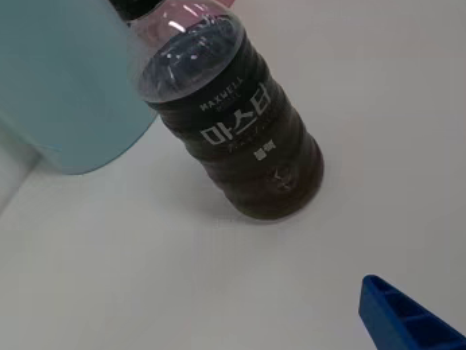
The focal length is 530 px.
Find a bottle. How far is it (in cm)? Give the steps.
Location: (224, 111)
Endpoints: (163, 123), (254, 47)
Size in pixels = √((254 − 163)² + (123 − 47)²) = 119 px
Physical size ≈ 6.5 cm
Distance = focal length × physical size / size in pixels = 530 × 6.5 / 119 = 28.9 cm
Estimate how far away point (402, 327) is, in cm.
12.4
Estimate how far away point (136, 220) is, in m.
0.43
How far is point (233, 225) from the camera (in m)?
0.36
